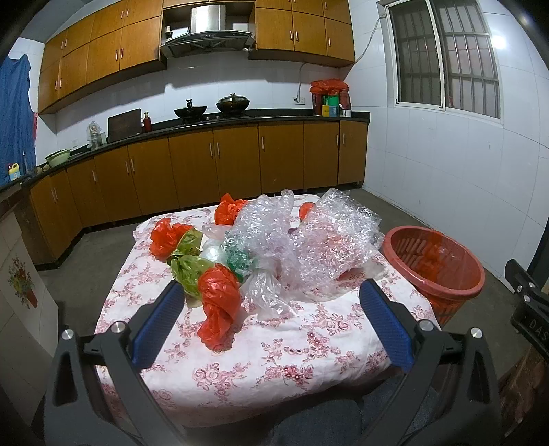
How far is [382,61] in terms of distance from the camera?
4.521 feet

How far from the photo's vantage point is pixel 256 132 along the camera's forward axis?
1.66 meters

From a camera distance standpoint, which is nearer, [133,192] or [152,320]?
[152,320]

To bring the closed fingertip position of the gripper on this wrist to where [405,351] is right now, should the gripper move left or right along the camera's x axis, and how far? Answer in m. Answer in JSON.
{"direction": "right", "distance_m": 0.051}

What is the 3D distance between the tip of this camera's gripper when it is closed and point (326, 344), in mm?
172

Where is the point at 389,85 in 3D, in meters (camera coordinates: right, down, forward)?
(1.115, -1.323, 1.462)

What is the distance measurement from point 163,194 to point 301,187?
51.05 inches

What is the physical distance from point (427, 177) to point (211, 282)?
5.859 feet

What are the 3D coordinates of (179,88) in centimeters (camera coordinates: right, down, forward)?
(-98.0, -141.7, 170.7)

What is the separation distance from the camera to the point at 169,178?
1607mm

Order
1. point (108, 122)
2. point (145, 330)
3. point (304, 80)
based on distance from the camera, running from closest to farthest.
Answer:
1. point (145, 330)
2. point (108, 122)
3. point (304, 80)

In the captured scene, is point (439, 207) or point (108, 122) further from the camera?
point (108, 122)

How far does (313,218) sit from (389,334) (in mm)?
286

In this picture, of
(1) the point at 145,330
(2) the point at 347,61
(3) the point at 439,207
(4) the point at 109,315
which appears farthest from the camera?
(2) the point at 347,61

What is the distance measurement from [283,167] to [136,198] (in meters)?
1.37

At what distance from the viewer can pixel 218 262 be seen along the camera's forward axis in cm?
33.8

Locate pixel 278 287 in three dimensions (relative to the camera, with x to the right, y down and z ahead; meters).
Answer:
(0.008, 0.094, 0.303)

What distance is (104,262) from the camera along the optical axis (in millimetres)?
1172

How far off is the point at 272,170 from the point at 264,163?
0.10 meters

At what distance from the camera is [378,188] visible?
6.509 ft

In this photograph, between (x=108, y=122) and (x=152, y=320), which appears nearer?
(x=152, y=320)

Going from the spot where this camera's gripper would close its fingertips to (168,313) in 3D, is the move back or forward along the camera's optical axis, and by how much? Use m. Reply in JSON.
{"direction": "back", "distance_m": 0.041}

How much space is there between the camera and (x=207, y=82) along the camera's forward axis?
177.1 centimetres

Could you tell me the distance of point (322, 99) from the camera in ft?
6.73

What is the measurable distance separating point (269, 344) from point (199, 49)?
2.38 metres

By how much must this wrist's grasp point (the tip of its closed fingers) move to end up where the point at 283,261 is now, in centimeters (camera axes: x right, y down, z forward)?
(1.5, 2.1, 18.0)

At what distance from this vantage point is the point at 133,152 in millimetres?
1404
